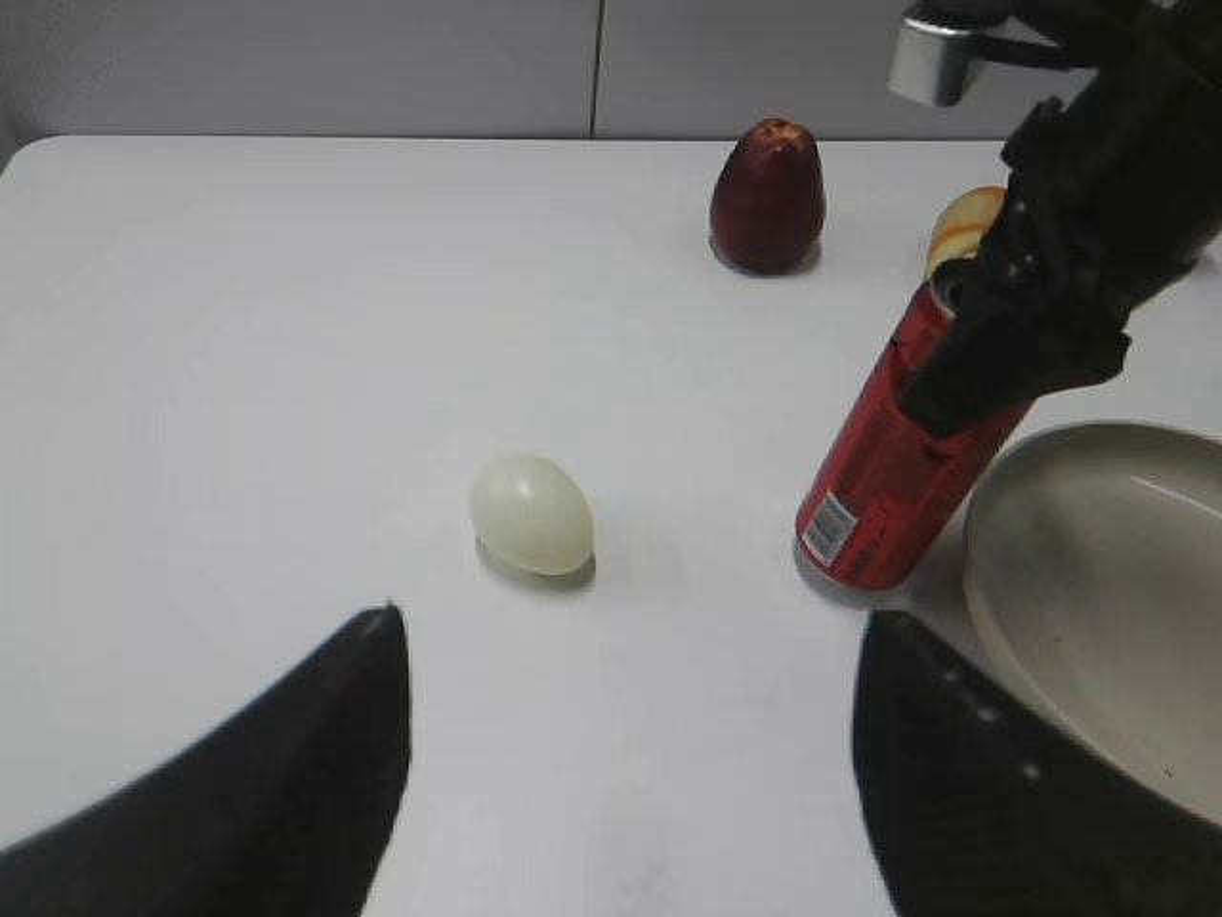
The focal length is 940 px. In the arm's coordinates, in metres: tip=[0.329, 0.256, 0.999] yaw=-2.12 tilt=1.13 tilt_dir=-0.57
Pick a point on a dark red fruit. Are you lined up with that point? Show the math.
Dark red fruit: at (768, 195)
Spot straight below the gripper: below the image
Error right in the image: about 0.088 m
Error up in the image: about 0.391 m
Image right, in the arm's axes = (cos(yaw), sin(yaw)) = (cos(-2.12), sin(-2.12)) = (-0.522, -0.853)
Image up, in the arm's axes = (-sin(yaw), cos(yaw)) = (0.853, -0.522)
Move = error right * image right + error up * image up = 0.088 * (-0.522, -0.853) + 0.391 * (0.853, -0.522) = (0.288, -0.279) m
New position = tip + move = (0.329, 0.256) + (0.288, -0.279) = (0.617, -0.023) m
Length of the move = sqrt(0.288^2 + (-0.279)^2) = 0.401 m
Lined up (within 0.02 m)? 0.401 >= 0.02, so no
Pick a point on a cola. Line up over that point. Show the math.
Cola: at (886, 459)
Spot straight below the gripper: below the image
Error right in the image: about 0.102 m
Error up in the image: about 0.169 m
Image right, in the arm's axes = (cos(yaw), sin(yaw)) = (cos(-2.12), sin(-2.12)) = (-0.522, -0.853)
Image up, in the arm's axes = (-sin(yaw), cos(yaw)) = (0.853, -0.522)
Move = error right * image right + error up * image up = 0.102 * (-0.522, -0.853) + 0.169 * (0.853, -0.522) = (0.091, -0.175) m
New position = tip + move = (0.329, 0.256) + (0.091, -0.175) = (0.420, 0.081) m
Length of the move = sqrt(0.091^2 + (-0.175)^2) = 0.197 m
Already lined up (within 0.02 m)? 0.197 >= 0.02, so no
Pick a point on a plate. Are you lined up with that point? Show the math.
Plate: at (1108, 574)
Spot straight below the gripper: below the image
Error right in the image: about 0.216 m
Error up in the image: about 0.176 m
Image right, in the arm's axes = (cos(yaw), sin(yaw)) = (cos(-2.12), sin(-2.12)) = (-0.522, -0.853)
Image up, in the arm's axes = (-sin(yaw), cos(yaw)) = (0.853, -0.522)
Move = error right * image right + error up * image up = 0.216 * (-0.522, -0.853) + 0.176 * (0.853, -0.522) = (0.037, -0.276) m
New position = tip + move = (0.329, 0.256) + (0.037, -0.276) = (0.366, -0.020) m
Length of the move = sqrt(0.037^2 + (-0.276)^2) = 0.278 m
Lined up (within 0.02 m)? 0.278 >= 0.02, so no
